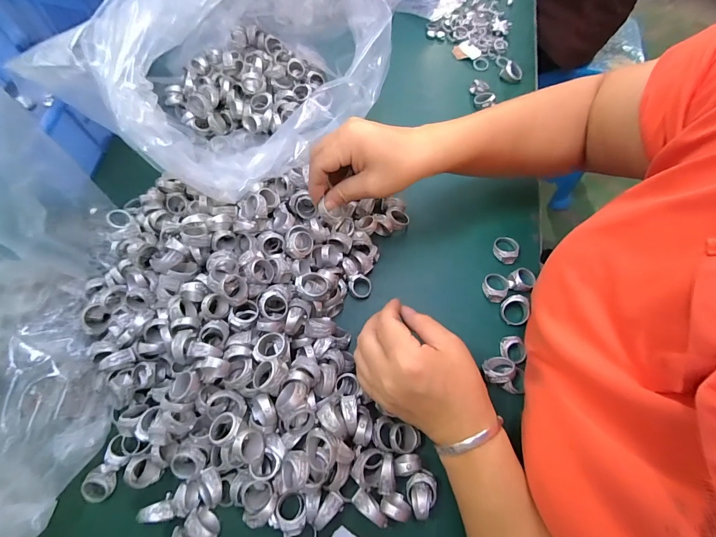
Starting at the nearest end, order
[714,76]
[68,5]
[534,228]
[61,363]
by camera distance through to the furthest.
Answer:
[714,76] < [61,363] < [534,228] < [68,5]

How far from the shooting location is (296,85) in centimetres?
45.4

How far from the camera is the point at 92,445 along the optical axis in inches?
11.08

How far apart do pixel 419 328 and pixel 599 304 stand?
0.413 ft

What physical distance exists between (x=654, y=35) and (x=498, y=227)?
6.580 ft

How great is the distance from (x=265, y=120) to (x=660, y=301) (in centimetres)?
41.0

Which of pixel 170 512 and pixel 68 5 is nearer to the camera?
pixel 170 512

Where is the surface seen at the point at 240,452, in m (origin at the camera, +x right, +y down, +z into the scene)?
(-0.086, 0.134, 0.249)

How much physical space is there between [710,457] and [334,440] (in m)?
0.214

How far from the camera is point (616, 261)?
0.739ft

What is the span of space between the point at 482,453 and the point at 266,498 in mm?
170

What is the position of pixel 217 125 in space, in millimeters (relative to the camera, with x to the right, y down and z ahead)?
(-174, -177, 422)

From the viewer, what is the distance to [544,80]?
0.868 metres

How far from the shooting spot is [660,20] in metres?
1.539

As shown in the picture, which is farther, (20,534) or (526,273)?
(526,273)

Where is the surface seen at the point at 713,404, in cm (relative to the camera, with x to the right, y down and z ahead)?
(14.7, 5.6, 14.1)

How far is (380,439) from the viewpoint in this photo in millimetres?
290

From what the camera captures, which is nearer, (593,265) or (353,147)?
(593,265)

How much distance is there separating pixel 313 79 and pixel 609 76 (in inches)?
13.61

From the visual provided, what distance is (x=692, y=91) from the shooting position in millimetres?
212

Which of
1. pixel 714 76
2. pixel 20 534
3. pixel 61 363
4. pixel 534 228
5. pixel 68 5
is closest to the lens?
pixel 714 76

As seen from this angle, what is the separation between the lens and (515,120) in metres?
0.315

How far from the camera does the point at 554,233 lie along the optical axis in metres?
1.215
